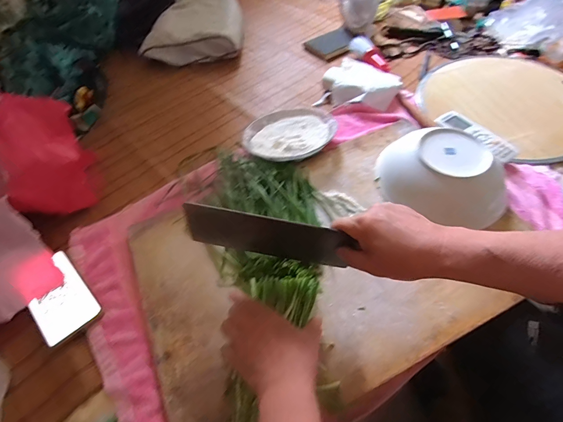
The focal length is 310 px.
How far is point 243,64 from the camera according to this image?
85.0 cm

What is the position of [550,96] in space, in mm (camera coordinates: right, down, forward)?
(562, -240, 655)

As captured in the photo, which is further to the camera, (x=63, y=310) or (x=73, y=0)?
(x=73, y=0)

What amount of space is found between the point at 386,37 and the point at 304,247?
75.1 centimetres

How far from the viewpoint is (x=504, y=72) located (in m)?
0.699

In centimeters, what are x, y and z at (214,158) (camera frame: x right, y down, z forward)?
(-13.3, -10.4, 62.4)

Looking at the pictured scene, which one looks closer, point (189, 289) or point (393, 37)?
point (189, 289)

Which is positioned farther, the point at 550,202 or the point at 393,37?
the point at 393,37

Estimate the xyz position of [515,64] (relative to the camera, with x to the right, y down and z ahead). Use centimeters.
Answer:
(53.9, -33.8, 72.2)

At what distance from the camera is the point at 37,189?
520 mm

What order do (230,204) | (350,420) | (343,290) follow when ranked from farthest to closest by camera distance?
1. (230,204)
2. (343,290)
3. (350,420)

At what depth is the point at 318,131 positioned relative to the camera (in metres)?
0.606

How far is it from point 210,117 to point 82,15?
0.487 m

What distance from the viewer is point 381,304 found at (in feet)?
1.410

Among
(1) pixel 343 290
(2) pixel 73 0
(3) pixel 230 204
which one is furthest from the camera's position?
(2) pixel 73 0

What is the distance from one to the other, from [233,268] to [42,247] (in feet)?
1.028

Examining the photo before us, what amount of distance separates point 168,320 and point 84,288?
15.7cm

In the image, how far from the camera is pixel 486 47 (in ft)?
2.608

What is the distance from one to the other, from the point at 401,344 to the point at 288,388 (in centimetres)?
18.2

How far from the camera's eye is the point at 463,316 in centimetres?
41.8

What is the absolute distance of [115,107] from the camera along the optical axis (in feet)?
2.487

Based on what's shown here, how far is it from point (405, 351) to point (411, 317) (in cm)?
4.6

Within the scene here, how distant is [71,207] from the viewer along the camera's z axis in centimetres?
55.8
